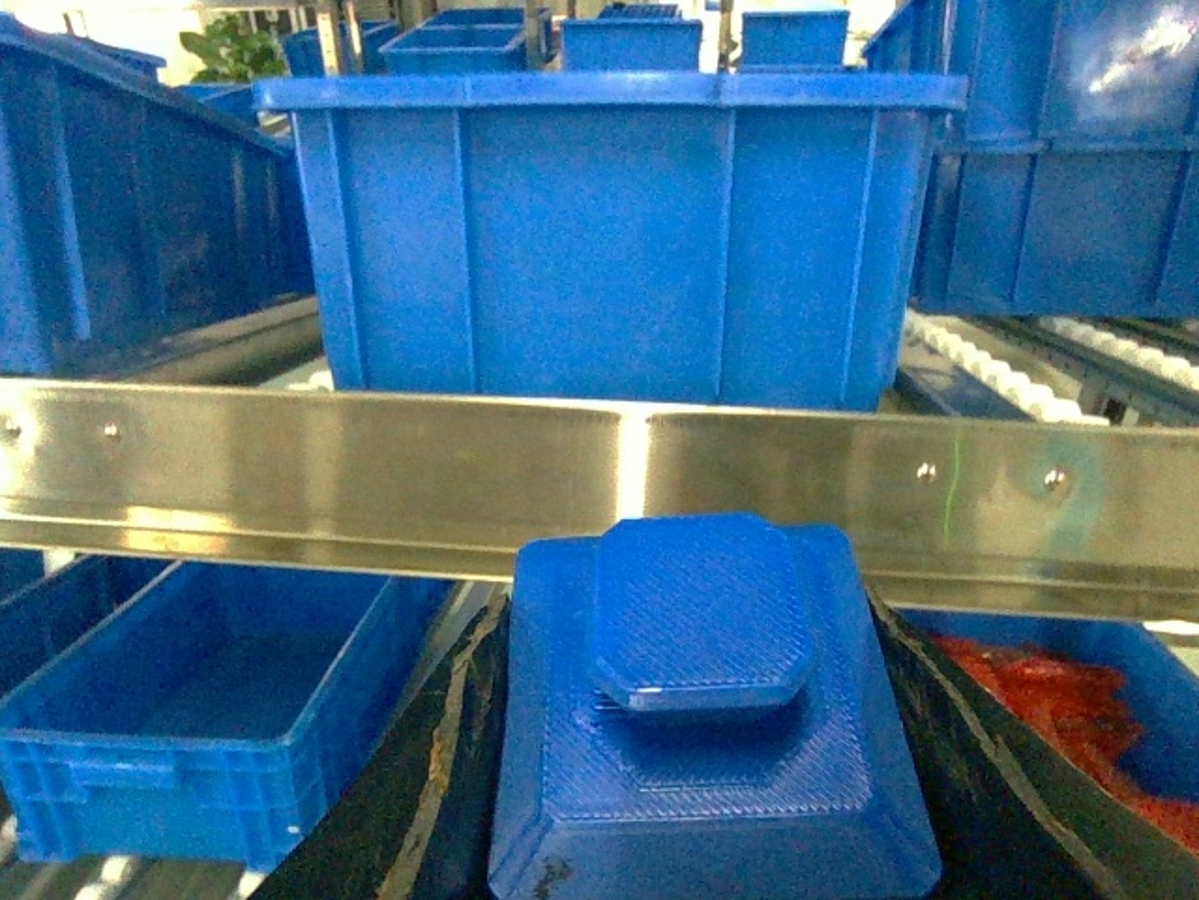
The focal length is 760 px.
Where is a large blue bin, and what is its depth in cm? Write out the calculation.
Location: (622, 252)
Edge pixels: (311, 231), (914, 243)
Span in the image = sqrt((914 - 311)^2 + (243 - 231)^2) = 603 px
True span: about 31.1 cm
Depth = focal length * true span / span in the image = 760 * 31.1 / 603 = 39.2 cm
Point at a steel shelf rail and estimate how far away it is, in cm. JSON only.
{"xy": [163, 469], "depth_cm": 39.3}
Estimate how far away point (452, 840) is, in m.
0.062
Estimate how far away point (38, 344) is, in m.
0.400
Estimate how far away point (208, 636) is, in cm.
106.4
